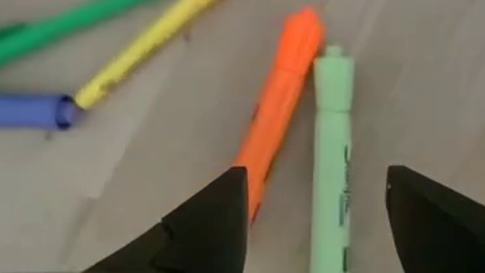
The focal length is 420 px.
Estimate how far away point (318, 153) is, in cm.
19.6
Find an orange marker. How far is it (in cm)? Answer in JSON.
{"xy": [280, 109], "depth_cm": 19.4}
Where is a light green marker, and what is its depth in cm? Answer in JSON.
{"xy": [330, 182], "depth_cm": 19.2}
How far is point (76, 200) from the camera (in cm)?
21.3
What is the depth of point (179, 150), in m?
0.21
